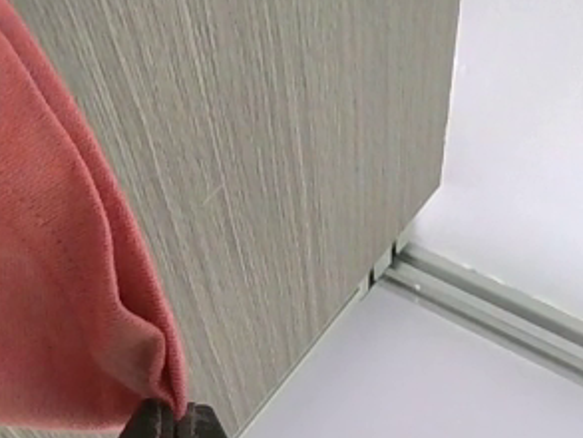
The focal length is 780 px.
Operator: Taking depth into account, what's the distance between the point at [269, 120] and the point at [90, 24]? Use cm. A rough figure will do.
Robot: 12cm
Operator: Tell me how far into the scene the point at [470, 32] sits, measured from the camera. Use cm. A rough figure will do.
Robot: 46cm
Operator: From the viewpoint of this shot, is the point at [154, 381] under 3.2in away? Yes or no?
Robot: no
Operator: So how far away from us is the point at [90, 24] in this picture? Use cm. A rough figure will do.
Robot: 22cm
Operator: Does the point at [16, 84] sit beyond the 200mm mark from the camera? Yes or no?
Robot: no
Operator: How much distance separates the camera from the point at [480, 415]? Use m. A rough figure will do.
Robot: 0.54m
